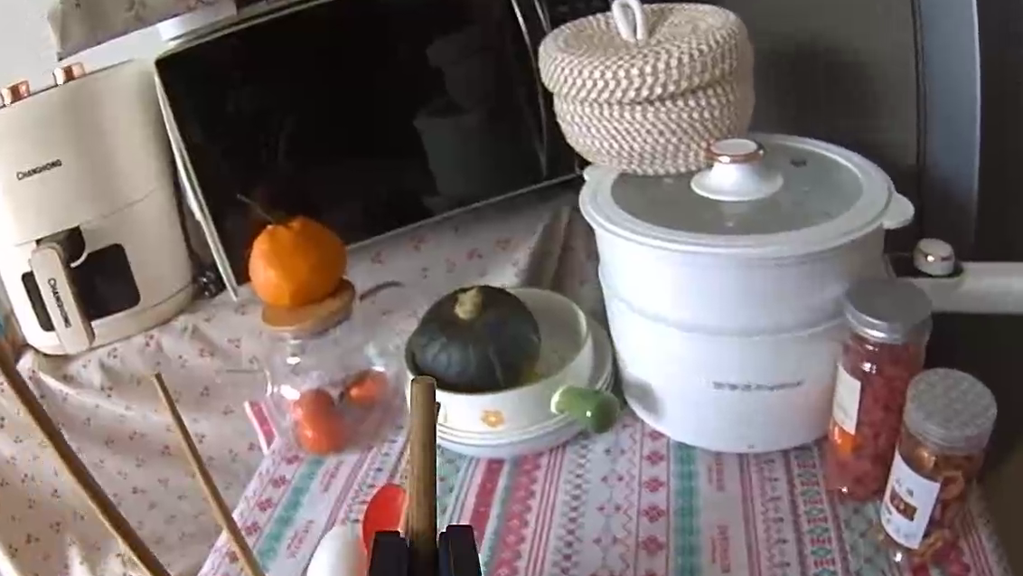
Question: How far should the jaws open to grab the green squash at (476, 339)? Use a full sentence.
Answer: For the green squash at (476, 339), the width is 10.6 centimeters.

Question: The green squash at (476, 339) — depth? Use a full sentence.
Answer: The green squash at (476, 339) appears at a camera distance of 50.5 centimeters.

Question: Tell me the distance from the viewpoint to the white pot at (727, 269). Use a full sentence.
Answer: The scene depth at the white pot at (727, 269) is 37.1 centimeters.

